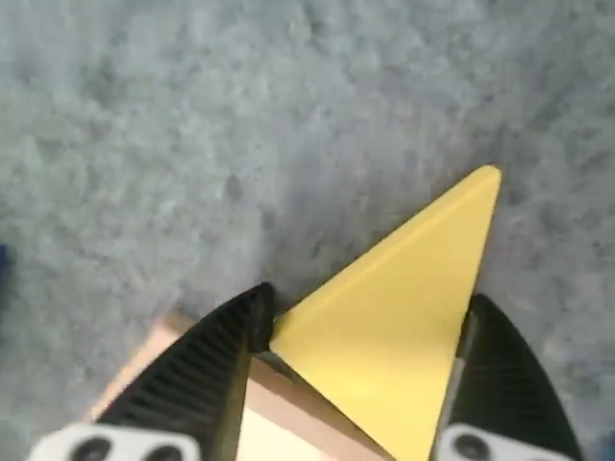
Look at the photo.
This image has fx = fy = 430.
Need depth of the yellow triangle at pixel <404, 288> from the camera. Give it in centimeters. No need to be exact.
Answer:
Approx. 11cm.
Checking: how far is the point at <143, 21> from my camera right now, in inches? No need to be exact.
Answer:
Approx. 4in.
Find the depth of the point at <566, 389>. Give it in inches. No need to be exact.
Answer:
Approx. 5in.
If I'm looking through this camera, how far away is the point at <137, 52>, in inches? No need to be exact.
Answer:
Approx. 4in.
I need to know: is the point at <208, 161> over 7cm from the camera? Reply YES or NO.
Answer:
YES.
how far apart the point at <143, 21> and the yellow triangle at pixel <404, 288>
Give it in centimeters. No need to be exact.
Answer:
Approx. 9cm.
